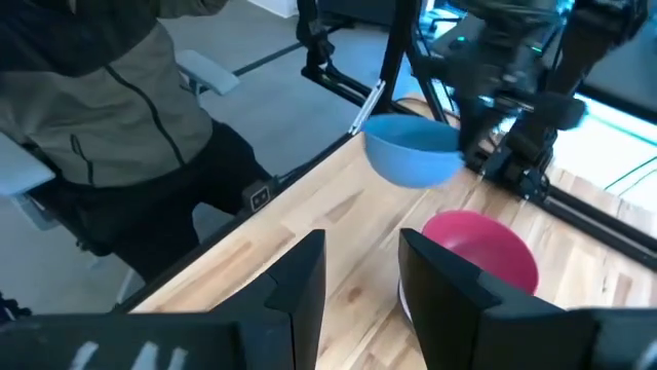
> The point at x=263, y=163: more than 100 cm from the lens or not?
yes
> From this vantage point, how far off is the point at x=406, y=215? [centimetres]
70.8 cm from the camera.
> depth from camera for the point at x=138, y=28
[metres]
The point at x=138, y=28 sits about 0.734 m away.
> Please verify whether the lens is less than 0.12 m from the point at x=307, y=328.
yes
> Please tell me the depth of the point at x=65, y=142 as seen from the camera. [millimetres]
Close to 754 mm.
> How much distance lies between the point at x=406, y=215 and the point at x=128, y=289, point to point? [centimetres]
I'd say 109.1 cm.
